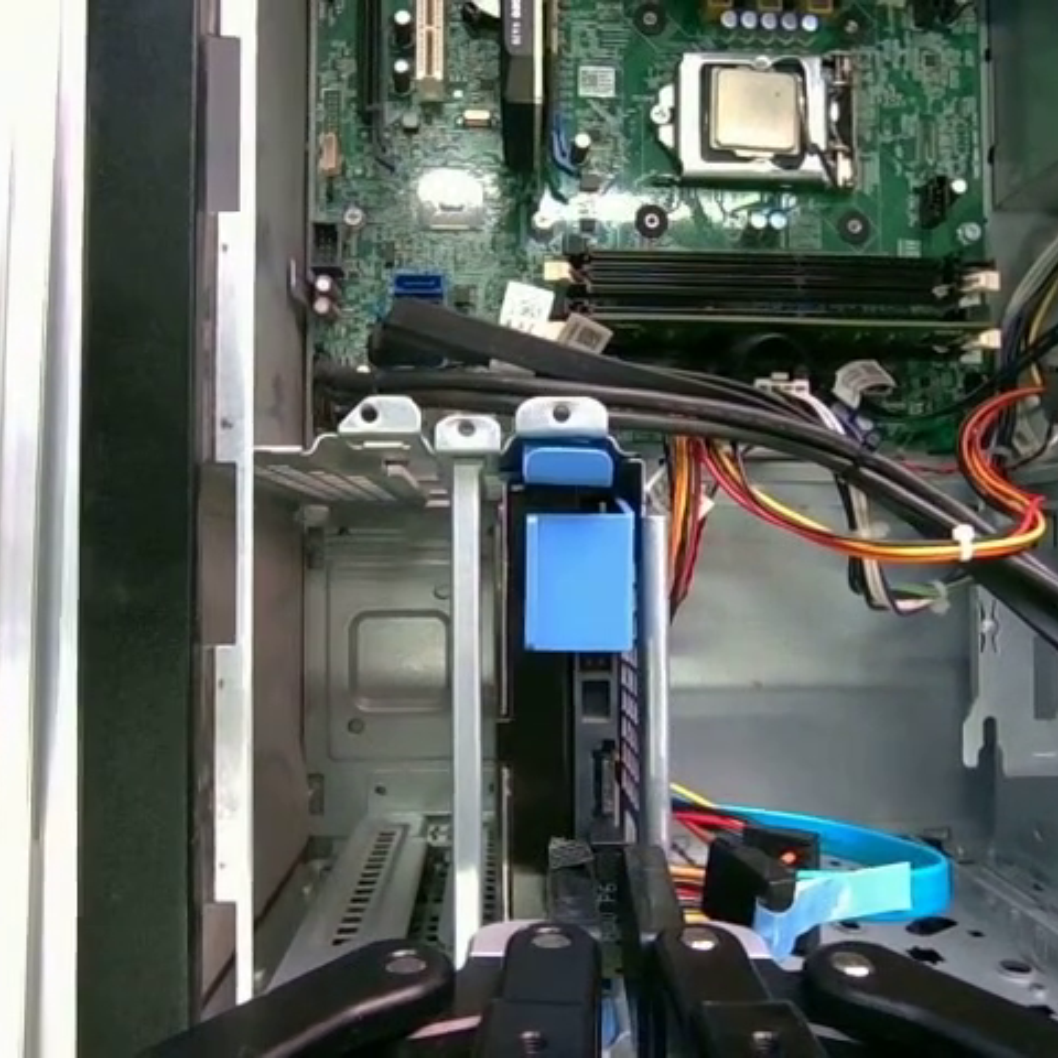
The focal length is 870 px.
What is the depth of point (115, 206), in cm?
14.6
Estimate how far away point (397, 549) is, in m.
0.32
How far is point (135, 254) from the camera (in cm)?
14.6
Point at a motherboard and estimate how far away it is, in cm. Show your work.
Location: (732, 181)
Endpoints: (311, 204), (984, 204)
Size in pixels = 984 - 311 = 673 px
Actual size ≈ 24.6 cm
Distance = focal length · actual size / size in pixels = 870 · 24.6 / 673 = 31.8 cm
